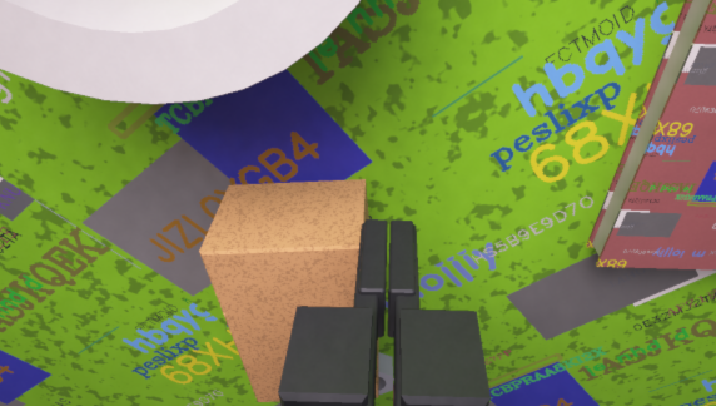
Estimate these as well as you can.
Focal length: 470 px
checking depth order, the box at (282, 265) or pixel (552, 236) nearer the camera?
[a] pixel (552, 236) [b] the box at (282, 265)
[b]
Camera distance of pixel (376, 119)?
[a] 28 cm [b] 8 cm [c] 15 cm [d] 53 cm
[c]
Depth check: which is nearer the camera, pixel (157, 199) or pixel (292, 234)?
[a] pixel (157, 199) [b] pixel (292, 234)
[b]
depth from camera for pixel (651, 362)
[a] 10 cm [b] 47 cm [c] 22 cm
[c]
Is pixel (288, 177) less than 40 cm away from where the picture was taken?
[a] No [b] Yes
[b]
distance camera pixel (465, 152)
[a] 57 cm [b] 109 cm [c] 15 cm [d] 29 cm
[c]
